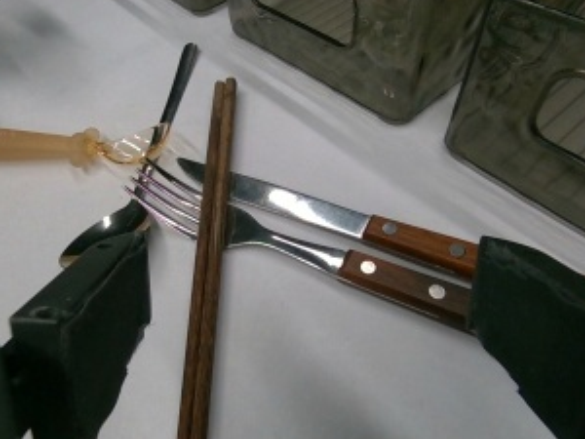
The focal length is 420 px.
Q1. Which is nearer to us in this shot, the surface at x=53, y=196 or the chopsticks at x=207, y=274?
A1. The chopsticks at x=207, y=274.

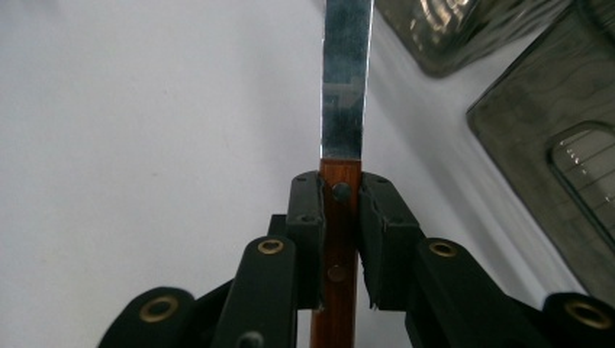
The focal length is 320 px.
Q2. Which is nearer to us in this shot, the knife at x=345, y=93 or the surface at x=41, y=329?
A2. The knife at x=345, y=93.

